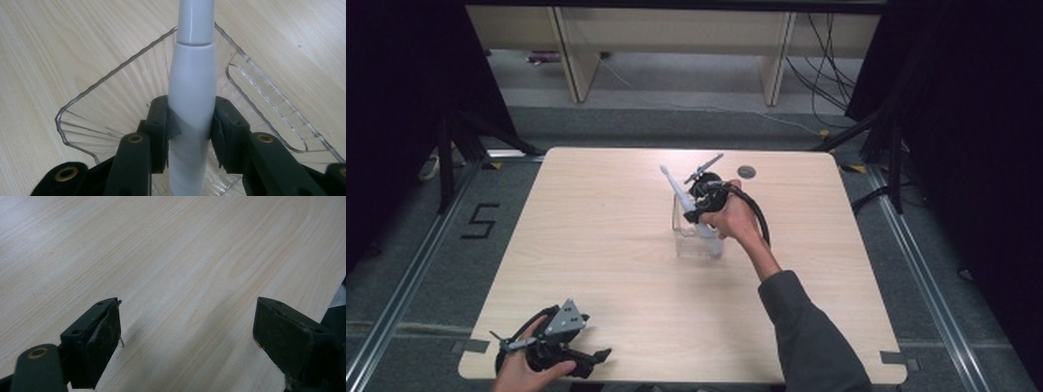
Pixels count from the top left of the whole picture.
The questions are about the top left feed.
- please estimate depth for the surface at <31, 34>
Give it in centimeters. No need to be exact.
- ~22 centimeters.
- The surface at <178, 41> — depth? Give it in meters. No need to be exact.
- ~0.08 meters.
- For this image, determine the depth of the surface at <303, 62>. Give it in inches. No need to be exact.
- ~8 inches.
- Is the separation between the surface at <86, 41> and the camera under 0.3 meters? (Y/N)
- Y.
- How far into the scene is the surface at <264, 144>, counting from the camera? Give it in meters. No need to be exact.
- ~0.07 meters.
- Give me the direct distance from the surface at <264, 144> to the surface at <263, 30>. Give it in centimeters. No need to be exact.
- ~21 centimeters.
